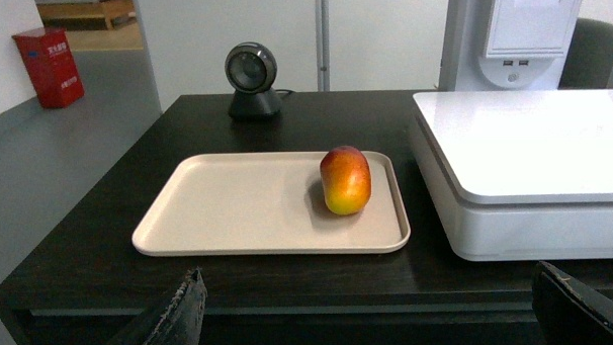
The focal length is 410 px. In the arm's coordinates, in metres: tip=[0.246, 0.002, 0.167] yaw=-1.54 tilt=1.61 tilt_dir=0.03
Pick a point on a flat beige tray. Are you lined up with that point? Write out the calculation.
Flat beige tray: at (239, 206)
Spot straight below the gripper: below the image
Offset right in the image ≈ -0.118 m
Offset up in the image ≈ 0.351 m
Image right, in the arm's axes = (cos(yaw), sin(yaw)) = (cos(-1.54), sin(-1.54)) = (0.031, -1.000)
Image up, in the arm's axes = (-sin(yaw), cos(yaw)) = (1.000, 0.031)
Move = offset right * image right + offset up * image up = -0.118 * (0.031, -1.000) + 0.351 * (1.000, 0.031) = (0.347, 0.129) m
Goal = tip + move = (0.246, 0.002) + (0.347, 0.129) = (0.593, 0.131) m
Distance to move = sqrt(0.347^2 + 0.129^2) = 0.370 m
Lined up (within 0.02 m)? 0.370 >= 0.02, so no
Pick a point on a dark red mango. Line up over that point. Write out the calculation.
Dark red mango: at (345, 180)
Spot straight below the gripper: below the image
Offset right in the image ≈ 0.011 m
Offset up in the image ≈ 0.326 m
Image right, in the arm's axes = (cos(yaw), sin(yaw)) = (cos(-1.54), sin(-1.54)) = (0.031, -1.000)
Image up, in the arm's axes = (-sin(yaw), cos(yaw)) = (1.000, 0.031)
Move = offset right * image right + offset up * image up = 0.011 * (0.031, -1.000) + 0.326 * (1.000, 0.031) = (0.326, -0.001) m
Goal = tip + move = (0.246, 0.002) + (0.326, -0.001) = (0.572, 0.001) m
Distance to move = sqrt(0.326^2 + (-0.001)^2) = 0.326 m
Already lined up (within 0.02 m)? 0.326 >= 0.02, so no
